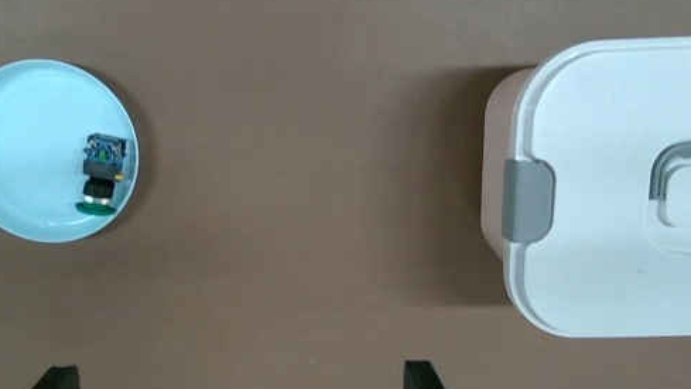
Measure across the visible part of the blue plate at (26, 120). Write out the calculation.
Physical span ≈ 18.4 cm
Edges: (45, 60), (45, 241)
Span in pixels = 241 - 60 = 181 px
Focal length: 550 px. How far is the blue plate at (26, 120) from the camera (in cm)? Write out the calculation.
Distance = focal length × physical span / span in pixels = 550 × 18.4 / 181 = 55.9 cm
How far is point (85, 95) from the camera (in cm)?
54.9
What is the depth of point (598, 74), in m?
0.399
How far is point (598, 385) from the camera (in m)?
0.610
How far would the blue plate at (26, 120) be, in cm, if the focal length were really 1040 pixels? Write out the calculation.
Distance = focal length × physical span / span in pixels = 1040 × 18.4 / 181 = 105.7 cm
